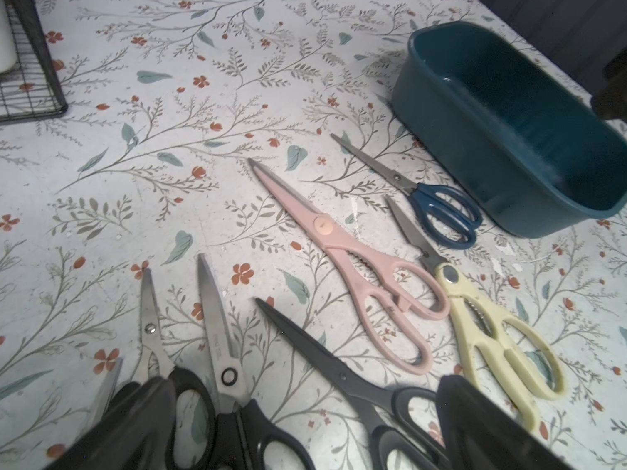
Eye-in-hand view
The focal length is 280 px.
**Question:** Sideways move to line up with the dark teal storage box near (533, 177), please. (in inches)
**Answer:** Right by 7 in

**Question:** Sideways move to line up with the blue-handled scissors near (428, 203), please. (in inches)
**Answer:** Right by 5 in

**Question:** Please report the distance between the fingertips and the black-handled scissors near (364, 395). (in inches)
**Answer:** Around 4 in

**Question:** in gripper-cam coordinates, is the dark teal storage box an up move or a down move?
**Answer:** Up

**Question:** I need the approach-axis distance from the fingertips to the blue-handled scissors near (428, 203). (in inches)
**Answer:** Around 7 in

